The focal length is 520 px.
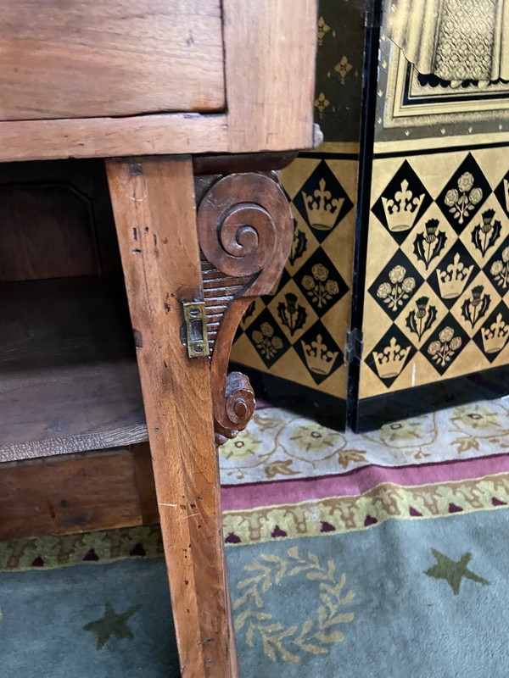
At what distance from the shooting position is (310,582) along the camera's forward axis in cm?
88

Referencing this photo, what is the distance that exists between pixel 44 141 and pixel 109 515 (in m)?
0.77

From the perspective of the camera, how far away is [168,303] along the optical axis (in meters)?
0.44

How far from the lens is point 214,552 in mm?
551

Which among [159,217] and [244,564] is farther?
[244,564]

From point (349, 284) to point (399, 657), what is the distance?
2.23ft

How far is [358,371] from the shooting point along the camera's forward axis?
119 centimetres

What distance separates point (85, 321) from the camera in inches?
27.1

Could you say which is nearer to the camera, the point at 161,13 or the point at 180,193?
the point at 161,13

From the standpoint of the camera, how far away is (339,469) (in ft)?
3.76

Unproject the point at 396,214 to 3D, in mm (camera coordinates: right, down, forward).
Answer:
(290, -253, 1068)

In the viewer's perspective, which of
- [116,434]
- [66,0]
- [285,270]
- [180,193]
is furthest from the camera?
[285,270]

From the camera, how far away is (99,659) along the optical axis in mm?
770

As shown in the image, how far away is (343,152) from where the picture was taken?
1027 mm

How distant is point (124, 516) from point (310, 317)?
23.0 inches

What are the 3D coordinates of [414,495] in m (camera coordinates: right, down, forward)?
(0.32, 0.32, 1.06)

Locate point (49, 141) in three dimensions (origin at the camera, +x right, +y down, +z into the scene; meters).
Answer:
(-0.14, -0.14, 0.36)

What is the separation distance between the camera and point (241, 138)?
0.38m

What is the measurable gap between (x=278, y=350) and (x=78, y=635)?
2.42ft

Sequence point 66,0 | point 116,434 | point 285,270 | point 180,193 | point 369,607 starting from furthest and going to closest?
point 285,270 → point 369,607 → point 116,434 → point 180,193 → point 66,0

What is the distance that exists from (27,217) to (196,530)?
58cm

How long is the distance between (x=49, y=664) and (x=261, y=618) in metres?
0.32

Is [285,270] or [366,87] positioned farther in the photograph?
[285,270]
